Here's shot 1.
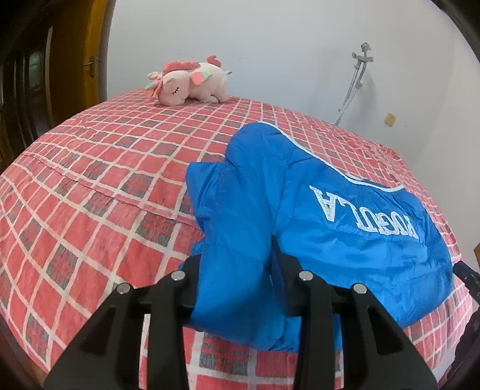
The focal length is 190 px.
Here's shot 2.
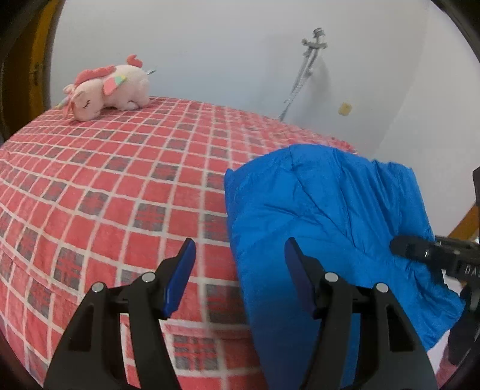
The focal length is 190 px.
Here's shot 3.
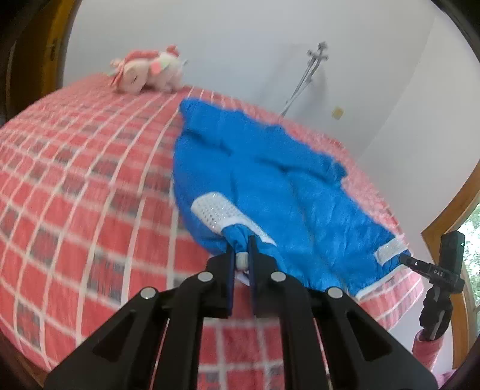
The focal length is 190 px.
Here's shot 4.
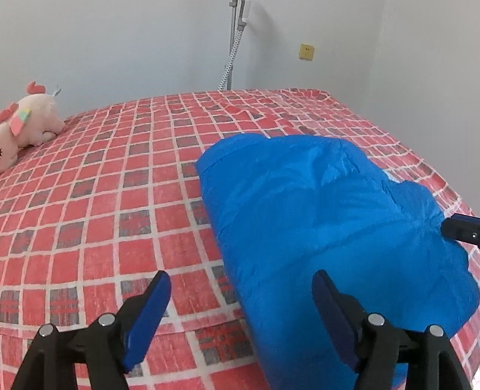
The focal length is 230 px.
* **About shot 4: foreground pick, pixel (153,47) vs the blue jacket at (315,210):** The blue jacket at (315,210)
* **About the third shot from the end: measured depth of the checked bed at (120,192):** 22.7 centimetres
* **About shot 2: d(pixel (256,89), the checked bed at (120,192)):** 100.8 centimetres
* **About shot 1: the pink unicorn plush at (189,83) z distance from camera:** 48.0 centimetres
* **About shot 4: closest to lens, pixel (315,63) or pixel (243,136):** Pixel (243,136)
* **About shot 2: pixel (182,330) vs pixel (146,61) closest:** Pixel (182,330)
